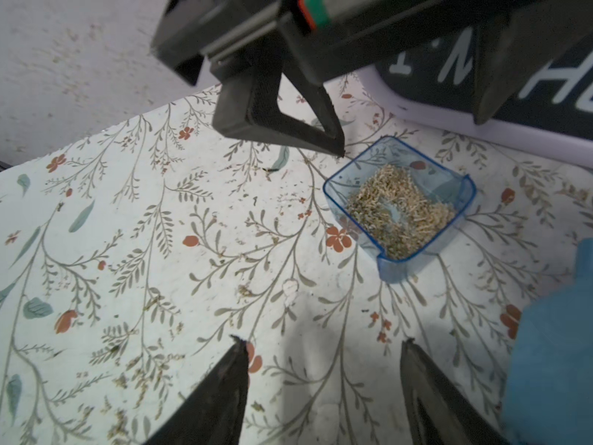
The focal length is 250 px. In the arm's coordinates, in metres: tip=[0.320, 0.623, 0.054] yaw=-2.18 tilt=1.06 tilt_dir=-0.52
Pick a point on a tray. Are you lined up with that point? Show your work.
Tray: pixel (398, 208)
Going straight down, the gripper lands at: (334, 366)
Gap right in the picture ≈ 0.039 m
Gap up in the picture ≈ 0.076 m
Picture right, in the arm's axes = (cos(yaw), sin(yaw)) = (cos(-2.18), sin(-2.18)) = (-0.572, -0.820)
Picture up, in the arm's axes = (-sin(yaw), cos(yaw)) = (0.820, -0.572)
Move = gap right × picture right + gap up × picture up = 0.039 × (-0.572, -0.820) + 0.076 × (0.820, -0.572) = (0.040, -0.075) m
Goal = tip + move = (0.320, 0.623) + (0.040, -0.075) = (0.360, 0.548) m
Distance to move = √(0.040² + (-0.075)²) = 0.085 m
Lined up (within 0.02 m)? 0.085 ≥ 0.02, so no
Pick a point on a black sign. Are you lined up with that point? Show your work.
Black sign: pixel (550, 126)
Going straight down, the gripper lands at: (334, 366)
Gap right in the picture ≈ 0.114 m
Gap up in the picture ≈ 0.095 m
Picture right, in the arm's axes = (cos(yaw), sin(yaw)) = (cos(-2.18), sin(-2.18)) = (-0.572, -0.820)
Picture up, in the arm's axes = (-sin(yaw), cos(yaw)) = (0.820, -0.572)
Move = gap right × picture right + gap up × picture up = 0.114 × (-0.572, -0.820) + 0.095 × (0.820, -0.572) = (0.013, -0.148) m
Goal = tip + move = (0.320, 0.623) + (0.013, -0.148) = (0.333, 0.475) m
Distance to move = √(0.013² + (-0.148)²) = 0.149 m
Lined up (within 0.02 m)? 0.149 ≥ 0.02, so no
